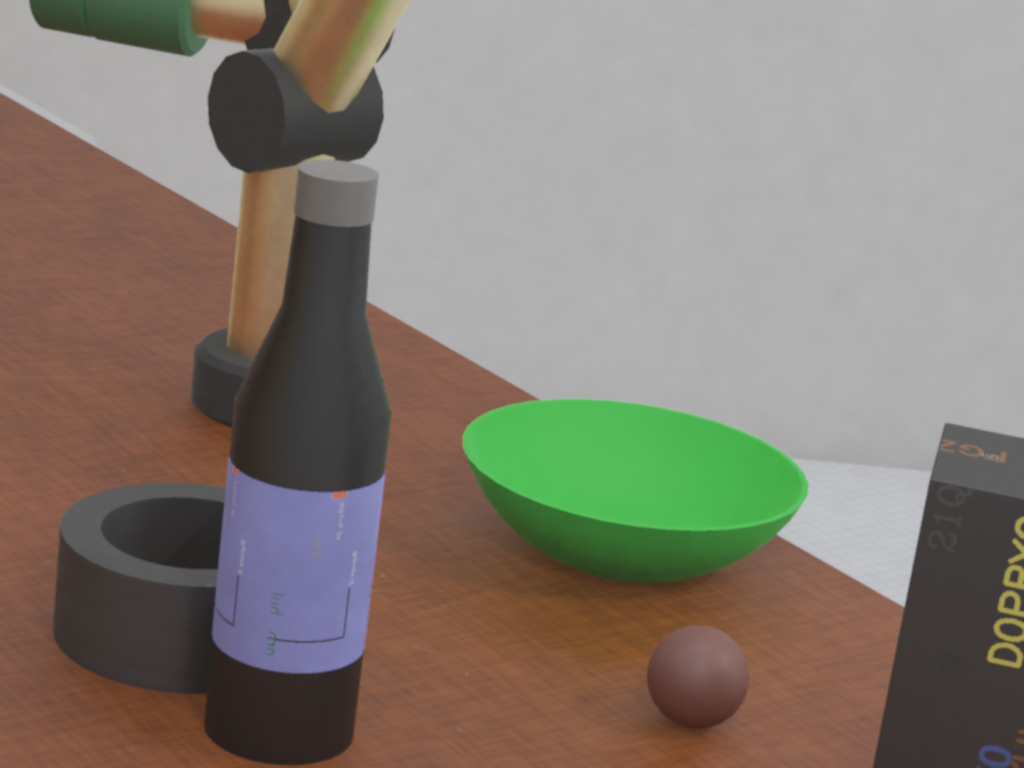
Quick one: the bowl at pixel column 632, row 486 nearer the lens than the ball at pixel column 698, row 677? (Y/N)
N

Quick one: the bottle at pixel column 303, row 494 nearer the lens than the point at column 401, row 406? (Y/N)
Y

Quick one: the point at column 102, row 235 nearer the lens than the point at column 554, row 533? (Y/N)
N

Quick one: the point at column 621, row 540 nearer the lens than the point at column 270, row 469? (Y/N)
N

i need the depth for the point at column 130, row 528
Give it in millimetres. Number only.
1044

